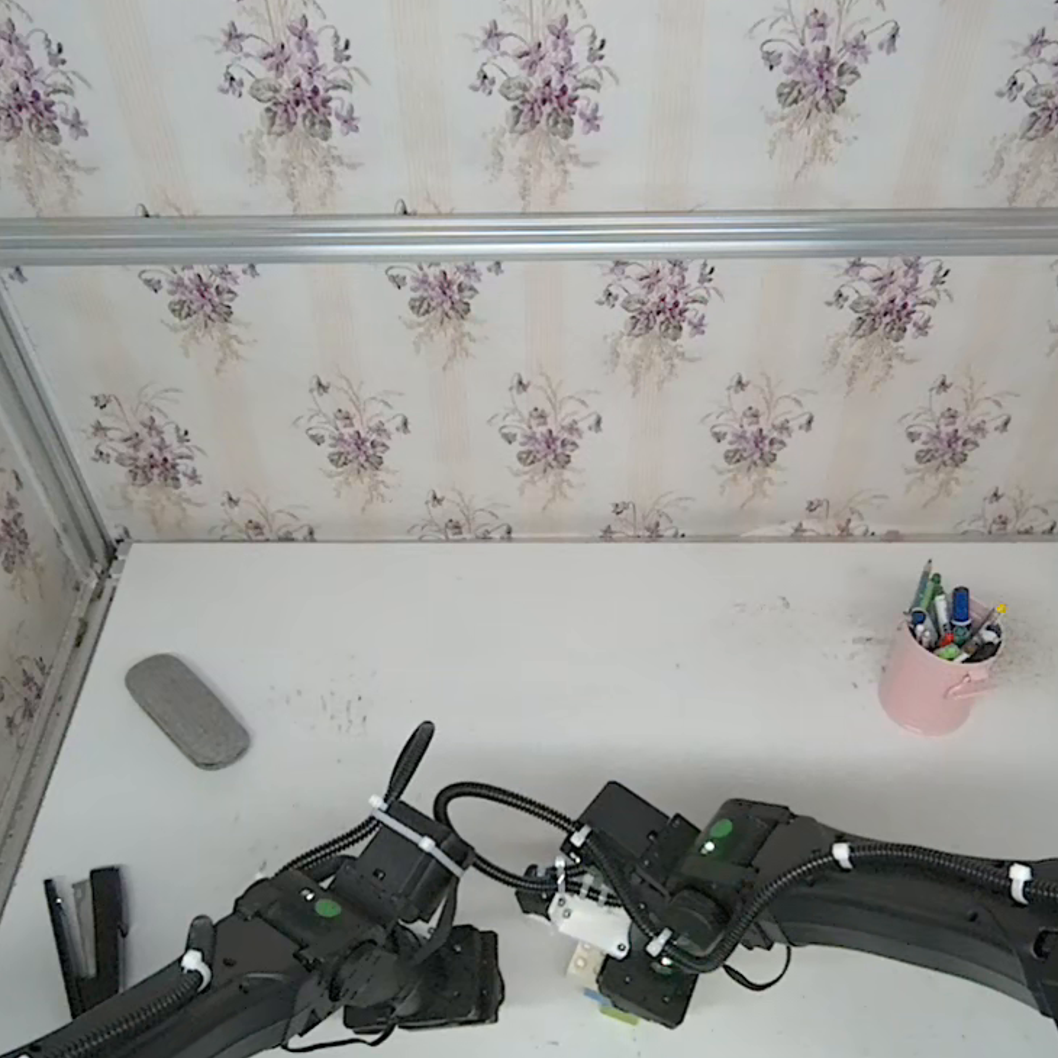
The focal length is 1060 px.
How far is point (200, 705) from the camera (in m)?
1.041
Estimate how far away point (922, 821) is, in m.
0.968
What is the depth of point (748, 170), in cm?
95.2
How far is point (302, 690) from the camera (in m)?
1.081
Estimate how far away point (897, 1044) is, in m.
0.866
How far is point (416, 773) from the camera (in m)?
0.743
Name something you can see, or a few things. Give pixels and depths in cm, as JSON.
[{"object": "grey oval eraser", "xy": [164, 687], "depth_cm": 105.0}, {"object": "black stapler", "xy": [87, 913], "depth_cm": 90.3}, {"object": "pink pen cup", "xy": [934, 668], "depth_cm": 98.3}]
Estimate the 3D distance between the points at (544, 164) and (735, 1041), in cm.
77.4
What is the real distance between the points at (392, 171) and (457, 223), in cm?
7.1
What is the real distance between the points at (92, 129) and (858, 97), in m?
0.654
